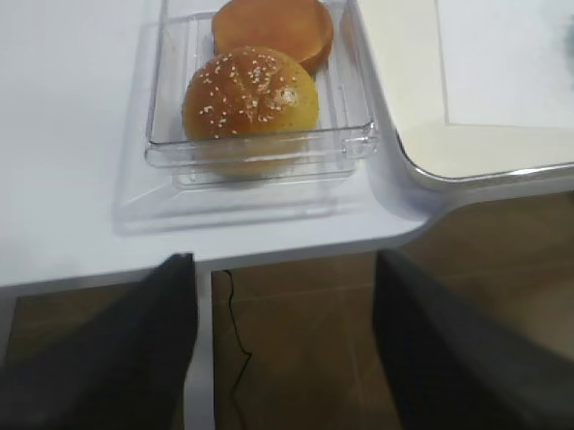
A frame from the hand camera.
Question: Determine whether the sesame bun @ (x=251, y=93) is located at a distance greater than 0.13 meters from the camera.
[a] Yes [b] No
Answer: [a] Yes

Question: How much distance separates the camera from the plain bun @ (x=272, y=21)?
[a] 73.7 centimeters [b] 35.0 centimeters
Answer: [b] 35.0 centimeters

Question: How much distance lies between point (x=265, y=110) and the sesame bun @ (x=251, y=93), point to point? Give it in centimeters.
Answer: 1.5 centimeters

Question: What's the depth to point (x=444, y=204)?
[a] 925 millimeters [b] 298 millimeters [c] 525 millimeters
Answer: [b] 298 millimeters

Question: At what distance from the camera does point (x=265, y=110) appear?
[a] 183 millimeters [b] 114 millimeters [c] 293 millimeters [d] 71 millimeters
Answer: [c] 293 millimeters

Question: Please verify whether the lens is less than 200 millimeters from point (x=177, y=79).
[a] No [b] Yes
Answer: [a] No

